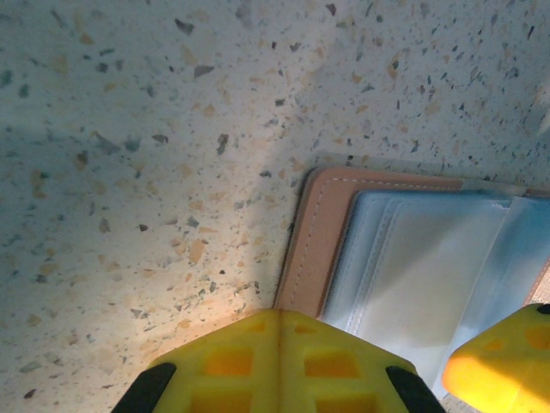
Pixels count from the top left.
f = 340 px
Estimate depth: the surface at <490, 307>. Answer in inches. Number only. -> 5.7
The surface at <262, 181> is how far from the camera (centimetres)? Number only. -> 7.6
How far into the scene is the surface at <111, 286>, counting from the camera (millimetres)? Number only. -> 68
